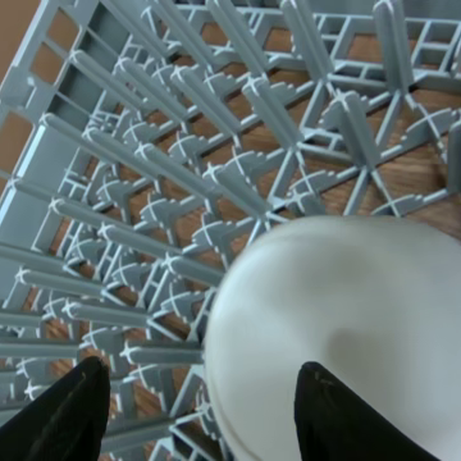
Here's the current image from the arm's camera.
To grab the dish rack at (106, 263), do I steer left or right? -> left
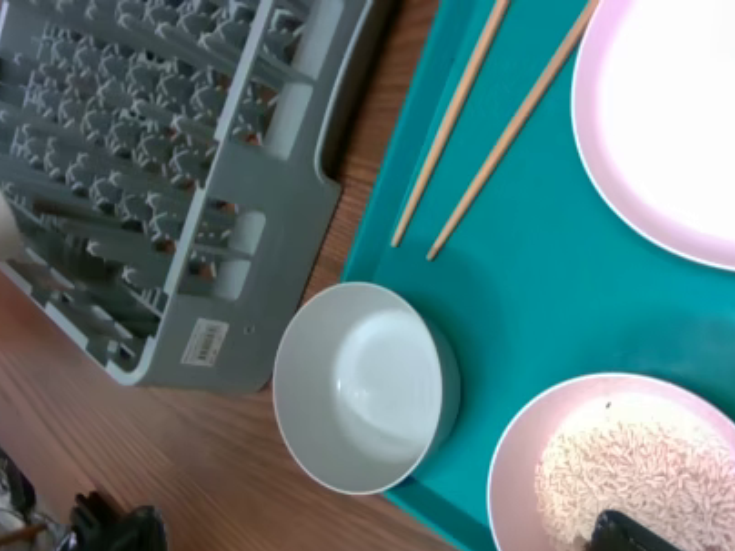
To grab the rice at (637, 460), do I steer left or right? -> right
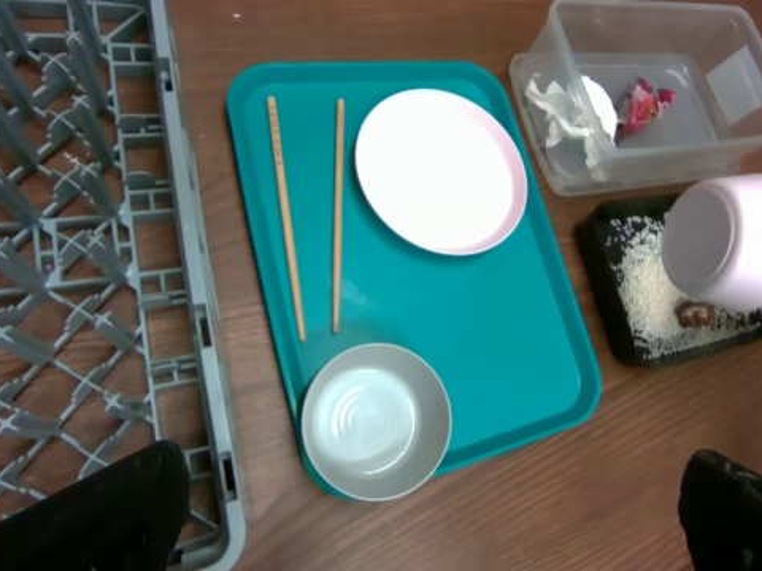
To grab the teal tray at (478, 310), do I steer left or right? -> right
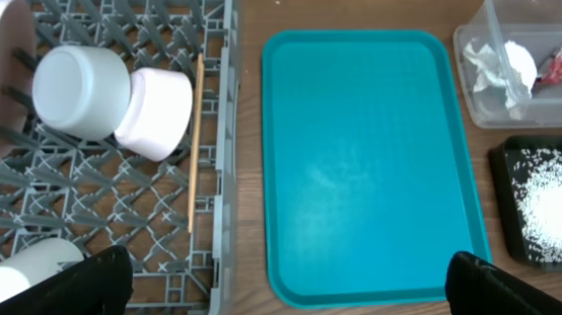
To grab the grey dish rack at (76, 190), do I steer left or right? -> left
